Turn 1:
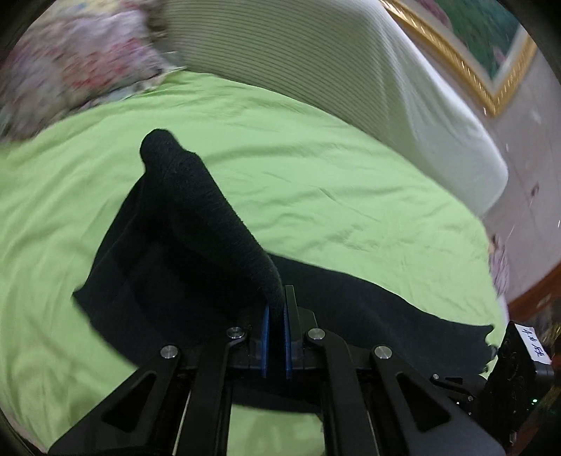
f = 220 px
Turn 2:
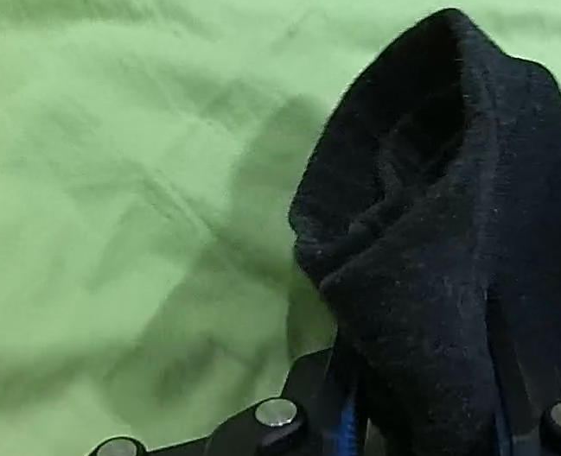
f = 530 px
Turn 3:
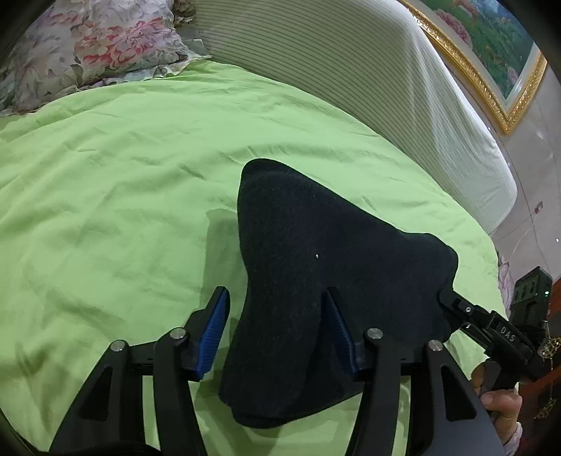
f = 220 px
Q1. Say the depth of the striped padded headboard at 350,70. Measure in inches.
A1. 12.8

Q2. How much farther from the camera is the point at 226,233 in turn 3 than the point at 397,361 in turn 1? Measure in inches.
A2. 4.6

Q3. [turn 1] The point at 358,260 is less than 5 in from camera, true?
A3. No

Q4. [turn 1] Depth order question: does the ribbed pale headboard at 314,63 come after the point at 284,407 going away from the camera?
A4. Yes

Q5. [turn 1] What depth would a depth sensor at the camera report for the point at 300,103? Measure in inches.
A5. 15.4

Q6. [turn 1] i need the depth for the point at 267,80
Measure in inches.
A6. 15.9

